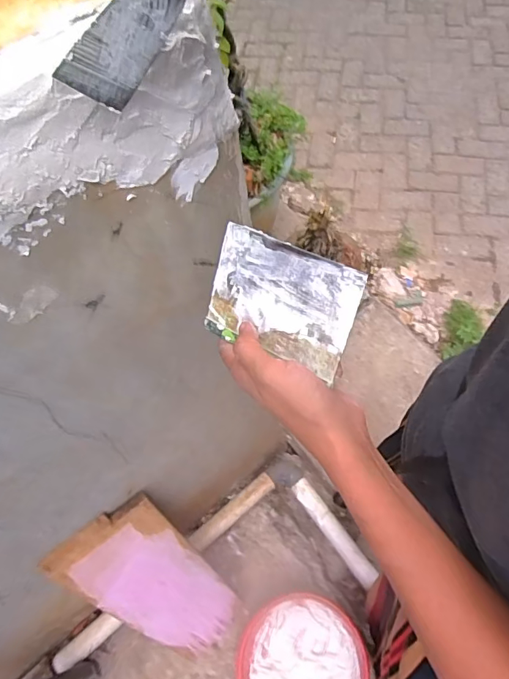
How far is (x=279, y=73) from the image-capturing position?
189.0 cm

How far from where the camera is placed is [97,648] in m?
1.072

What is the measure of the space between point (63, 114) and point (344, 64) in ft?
6.979

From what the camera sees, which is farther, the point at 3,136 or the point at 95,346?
the point at 95,346

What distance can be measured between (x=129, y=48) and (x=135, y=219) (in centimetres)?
12.1

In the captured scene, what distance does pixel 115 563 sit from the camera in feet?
2.420

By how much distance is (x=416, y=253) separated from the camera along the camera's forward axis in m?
1.611

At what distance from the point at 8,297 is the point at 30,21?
156 mm

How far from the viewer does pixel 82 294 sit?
338 mm

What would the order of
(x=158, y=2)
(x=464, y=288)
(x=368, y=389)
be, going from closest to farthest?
1. (x=158, y=2)
2. (x=368, y=389)
3. (x=464, y=288)

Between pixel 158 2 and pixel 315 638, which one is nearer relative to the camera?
pixel 158 2

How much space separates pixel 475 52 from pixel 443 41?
0.158 meters

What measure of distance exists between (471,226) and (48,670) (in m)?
1.750

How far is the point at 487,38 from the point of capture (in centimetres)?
203.5

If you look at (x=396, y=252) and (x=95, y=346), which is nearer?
(x=95, y=346)

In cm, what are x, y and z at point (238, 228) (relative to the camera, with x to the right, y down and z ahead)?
(-1.2, -8.3, 33.7)

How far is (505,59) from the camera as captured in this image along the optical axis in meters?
1.969

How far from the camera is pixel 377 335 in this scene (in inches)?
54.10

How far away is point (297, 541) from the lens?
45.31 inches

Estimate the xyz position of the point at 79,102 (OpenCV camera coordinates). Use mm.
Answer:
(-90, -123, 233)

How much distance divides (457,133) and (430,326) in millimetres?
939

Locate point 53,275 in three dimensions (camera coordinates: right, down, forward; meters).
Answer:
(-0.131, -0.043, 0.306)

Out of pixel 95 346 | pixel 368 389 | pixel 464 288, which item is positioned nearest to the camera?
pixel 95 346
